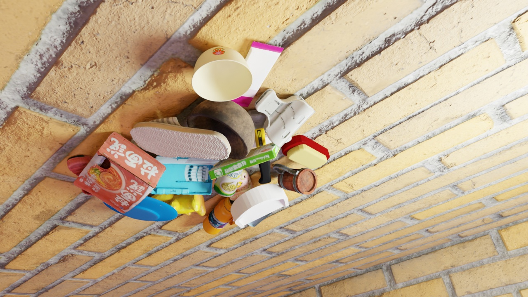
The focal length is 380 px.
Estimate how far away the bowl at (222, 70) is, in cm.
74.8
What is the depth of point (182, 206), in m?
1.185
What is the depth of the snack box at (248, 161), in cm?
95.8
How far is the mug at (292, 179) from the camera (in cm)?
117.9
